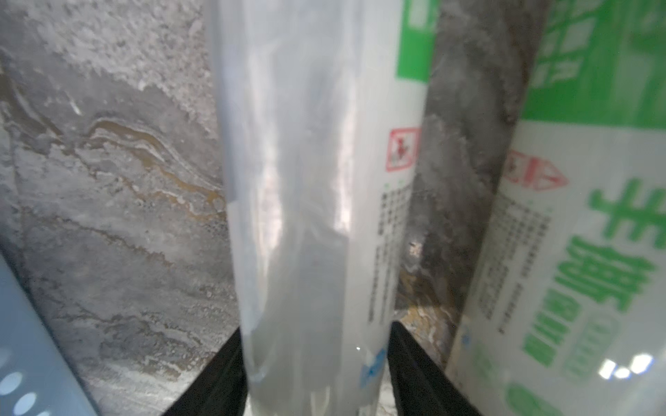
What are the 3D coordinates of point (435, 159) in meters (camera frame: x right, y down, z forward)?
(0.039, -0.015, 0.083)

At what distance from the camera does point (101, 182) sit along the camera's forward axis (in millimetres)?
96

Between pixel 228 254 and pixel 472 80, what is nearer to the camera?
pixel 472 80

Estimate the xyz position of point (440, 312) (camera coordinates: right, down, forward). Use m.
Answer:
(0.052, 0.045, 0.105)

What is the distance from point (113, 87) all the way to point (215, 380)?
0.098 m

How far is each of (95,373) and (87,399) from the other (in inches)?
1.14

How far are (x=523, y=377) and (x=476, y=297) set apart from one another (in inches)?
0.80

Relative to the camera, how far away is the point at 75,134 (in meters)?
0.090

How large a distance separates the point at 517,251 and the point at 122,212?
0.143 m

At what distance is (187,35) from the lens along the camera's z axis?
0.077 meters

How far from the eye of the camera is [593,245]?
0.155 feet

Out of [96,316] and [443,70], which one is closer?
[443,70]

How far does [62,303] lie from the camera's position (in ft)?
0.395

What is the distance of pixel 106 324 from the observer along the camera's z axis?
0.124 m

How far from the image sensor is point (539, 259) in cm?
5.6

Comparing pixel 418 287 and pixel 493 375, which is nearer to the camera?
pixel 493 375

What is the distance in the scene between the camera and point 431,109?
77 millimetres
